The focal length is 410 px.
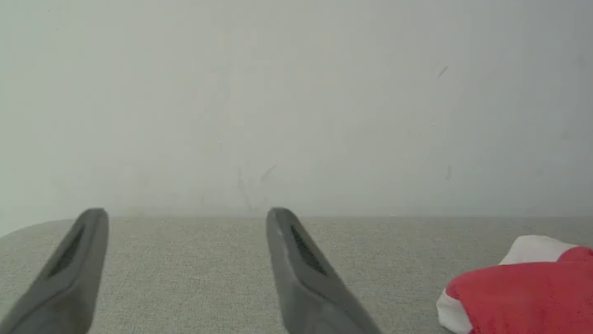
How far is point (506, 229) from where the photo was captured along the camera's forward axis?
426 mm

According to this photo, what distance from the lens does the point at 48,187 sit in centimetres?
55.3

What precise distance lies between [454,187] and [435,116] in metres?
0.104

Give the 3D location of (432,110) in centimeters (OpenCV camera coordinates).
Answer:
(15.9, -6.8, 53.9)

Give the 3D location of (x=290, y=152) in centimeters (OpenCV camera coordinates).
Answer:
(-0.9, -1.8, 55.2)

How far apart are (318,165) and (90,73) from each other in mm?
321

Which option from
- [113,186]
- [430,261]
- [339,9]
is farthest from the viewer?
[113,186]

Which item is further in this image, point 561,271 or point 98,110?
point 98,110

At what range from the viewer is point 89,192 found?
561 millimetres

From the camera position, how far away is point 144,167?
549 mm

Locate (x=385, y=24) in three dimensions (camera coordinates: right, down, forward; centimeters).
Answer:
(9.7, -15.9, 48.9)

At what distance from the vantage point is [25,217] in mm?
573

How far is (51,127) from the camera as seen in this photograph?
51.2 centimetres

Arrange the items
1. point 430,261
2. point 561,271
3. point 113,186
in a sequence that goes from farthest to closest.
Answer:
point 113,186 > point 430,261 > point 561,271

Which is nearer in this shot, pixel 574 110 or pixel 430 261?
pixel 430 261

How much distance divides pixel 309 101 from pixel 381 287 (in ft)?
0.861

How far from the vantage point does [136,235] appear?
1.307 feet

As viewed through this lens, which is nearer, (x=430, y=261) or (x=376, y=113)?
(x=430, y=261)

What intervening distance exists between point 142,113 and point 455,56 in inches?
15.02

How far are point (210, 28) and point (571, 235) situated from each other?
412 mm

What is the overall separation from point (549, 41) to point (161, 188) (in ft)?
1.635

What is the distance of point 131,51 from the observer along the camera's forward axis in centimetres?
47.8

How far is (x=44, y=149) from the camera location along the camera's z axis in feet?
1.721
